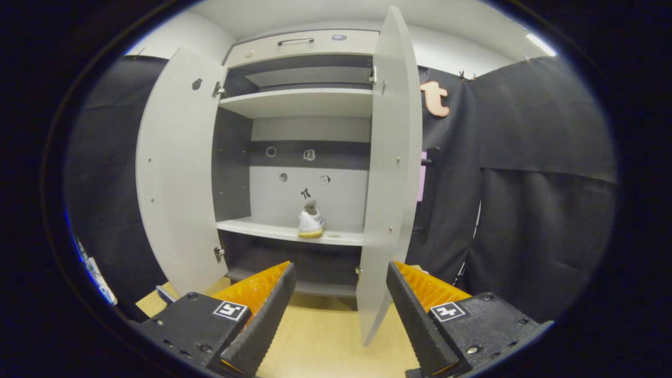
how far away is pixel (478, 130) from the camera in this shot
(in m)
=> 0.839 meters.
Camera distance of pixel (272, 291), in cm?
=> 9.9 centimeters.
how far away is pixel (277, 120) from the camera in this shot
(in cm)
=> 69.9 centimeters.
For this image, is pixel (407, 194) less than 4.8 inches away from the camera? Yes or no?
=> No.
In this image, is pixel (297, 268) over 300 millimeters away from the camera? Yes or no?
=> Yes.
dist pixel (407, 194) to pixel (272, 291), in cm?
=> 16.3 centimeters.
